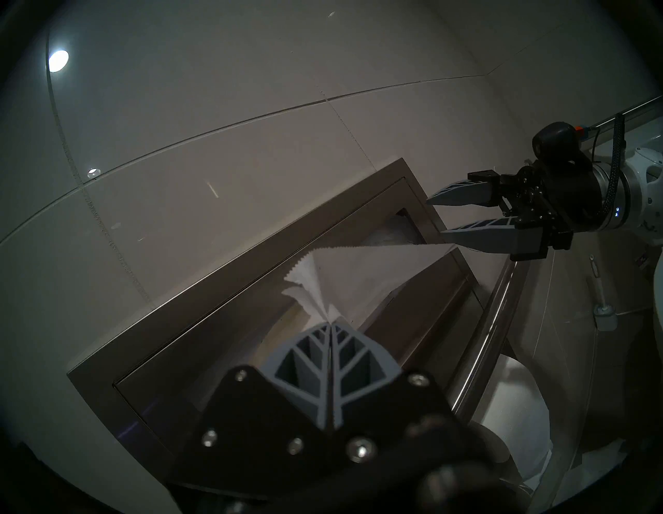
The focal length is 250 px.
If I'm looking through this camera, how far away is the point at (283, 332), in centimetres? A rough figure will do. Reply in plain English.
The depth at the point at (283, 332) is 22 centimeters.
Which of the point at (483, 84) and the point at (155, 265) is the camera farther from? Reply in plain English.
Of the point at (483, 84) and the point at (155, 265), the camera is farther from the point at (483, 84).
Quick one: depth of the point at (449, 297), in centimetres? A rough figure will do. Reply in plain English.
The point at (449, 297) sits 35 centimeters from the camera.
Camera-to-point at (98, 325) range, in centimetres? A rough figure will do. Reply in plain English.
Along the camera's viewing axis, the point at (98, 325) is 15 centimeters out.
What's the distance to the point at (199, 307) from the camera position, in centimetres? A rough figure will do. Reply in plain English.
From where the picture was taken, the point at (199, 307) is about 19 centimeters away.
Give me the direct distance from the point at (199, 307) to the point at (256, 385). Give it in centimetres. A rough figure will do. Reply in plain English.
The point at (199, 307) and the point at (256, 385) sit about 14 centimeters from each other.
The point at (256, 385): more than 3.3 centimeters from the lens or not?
yes
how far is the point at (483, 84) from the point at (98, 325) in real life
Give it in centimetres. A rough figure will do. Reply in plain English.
In the real scene, the point at (98, 325) and the point at (483, 84) are separated by 111 centimeters, point to point.
